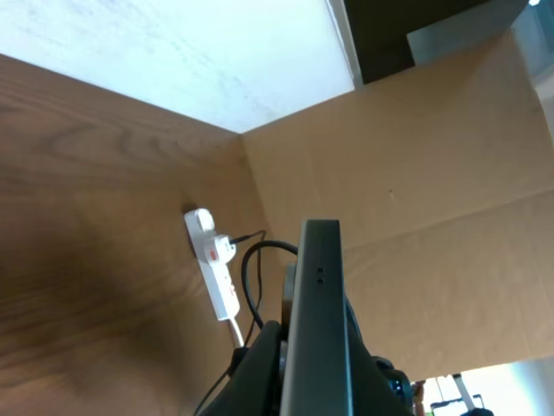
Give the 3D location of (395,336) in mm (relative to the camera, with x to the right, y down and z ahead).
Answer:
(325, 353, 1001)

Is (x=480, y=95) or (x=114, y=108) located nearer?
(x=114, y=108)

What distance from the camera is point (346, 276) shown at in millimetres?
1037

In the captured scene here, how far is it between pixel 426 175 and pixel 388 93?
0.24 metres

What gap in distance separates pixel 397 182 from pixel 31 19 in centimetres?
82.1

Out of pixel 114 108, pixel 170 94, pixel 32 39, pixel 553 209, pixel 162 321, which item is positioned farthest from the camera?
pixel 553 209

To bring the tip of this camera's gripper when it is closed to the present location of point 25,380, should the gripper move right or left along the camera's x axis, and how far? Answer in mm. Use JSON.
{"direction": "left", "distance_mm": 235}

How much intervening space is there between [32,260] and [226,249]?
32.9cm

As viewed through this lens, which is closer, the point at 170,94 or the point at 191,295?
the point at 191,295

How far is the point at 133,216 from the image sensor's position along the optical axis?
0.57m

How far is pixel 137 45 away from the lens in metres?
0.50

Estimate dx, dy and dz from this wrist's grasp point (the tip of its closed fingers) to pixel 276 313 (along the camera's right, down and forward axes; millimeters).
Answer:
(-7, 236, 868)

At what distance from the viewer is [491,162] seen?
2.939ft

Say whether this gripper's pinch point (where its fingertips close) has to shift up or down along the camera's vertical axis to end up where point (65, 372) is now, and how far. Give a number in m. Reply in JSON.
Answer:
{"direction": "down", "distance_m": 0.132}

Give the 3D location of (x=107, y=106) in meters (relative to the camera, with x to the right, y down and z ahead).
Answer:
(-0.257, -0.154, 0.595)

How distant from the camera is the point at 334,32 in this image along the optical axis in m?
0.62

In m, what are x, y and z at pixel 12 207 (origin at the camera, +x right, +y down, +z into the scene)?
(-0.266, -0.001, 0.400)

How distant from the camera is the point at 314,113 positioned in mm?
1042

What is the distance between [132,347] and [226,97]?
51.4 centimetres

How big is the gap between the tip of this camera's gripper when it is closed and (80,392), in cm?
40.6

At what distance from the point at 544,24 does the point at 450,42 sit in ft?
9.51

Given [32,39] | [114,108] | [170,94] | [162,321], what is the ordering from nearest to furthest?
[32,39]
[162,321]
[114,108]
[170,94]

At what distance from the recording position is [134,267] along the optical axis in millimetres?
540

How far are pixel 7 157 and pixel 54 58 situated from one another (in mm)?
149

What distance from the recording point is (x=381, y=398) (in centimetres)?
5.8

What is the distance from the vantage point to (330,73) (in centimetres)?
82.4

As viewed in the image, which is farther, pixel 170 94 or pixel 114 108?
pixel 170 94
